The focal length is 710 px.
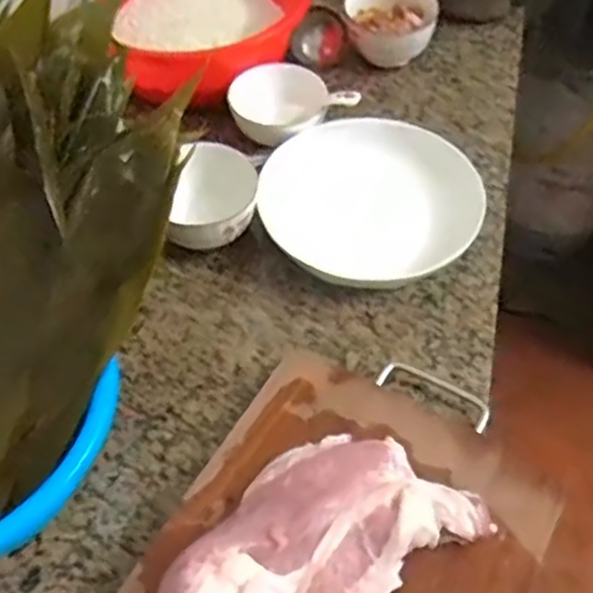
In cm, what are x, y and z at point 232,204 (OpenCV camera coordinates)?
(-6.4, -9.1, 72.3)

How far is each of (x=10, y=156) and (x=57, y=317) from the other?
123 mm

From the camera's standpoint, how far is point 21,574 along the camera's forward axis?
20.95 inches

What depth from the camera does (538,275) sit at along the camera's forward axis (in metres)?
1.686

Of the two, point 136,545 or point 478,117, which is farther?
point 478,117

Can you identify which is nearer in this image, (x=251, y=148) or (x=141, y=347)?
(x=141, y=347)

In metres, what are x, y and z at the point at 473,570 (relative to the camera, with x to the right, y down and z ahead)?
(0.132, 0.204, 0.508)

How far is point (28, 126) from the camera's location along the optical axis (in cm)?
53.4

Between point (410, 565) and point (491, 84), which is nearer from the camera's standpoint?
point (410, 565)

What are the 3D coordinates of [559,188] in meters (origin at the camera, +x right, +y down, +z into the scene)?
(0.571, -0.234, 1.534)

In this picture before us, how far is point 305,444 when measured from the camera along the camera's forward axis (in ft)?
1.817

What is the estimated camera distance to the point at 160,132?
58.4 centimetres

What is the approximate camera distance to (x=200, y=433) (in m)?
0.602

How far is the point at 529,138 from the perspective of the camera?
1.473 m

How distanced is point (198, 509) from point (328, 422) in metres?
0.127

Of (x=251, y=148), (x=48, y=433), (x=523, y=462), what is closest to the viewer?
(x=48, y=433)

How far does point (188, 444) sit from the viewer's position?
594mm

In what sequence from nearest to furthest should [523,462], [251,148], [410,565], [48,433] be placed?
1. [410,565]
2. [48,433]
3. [251,148]
4. [523,462]

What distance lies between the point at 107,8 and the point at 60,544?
1.389 ft

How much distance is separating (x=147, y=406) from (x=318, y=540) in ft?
0.695

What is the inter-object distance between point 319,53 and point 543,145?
0.714 meters

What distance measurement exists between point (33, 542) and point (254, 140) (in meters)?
0.477

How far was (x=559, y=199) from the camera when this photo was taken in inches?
61.14
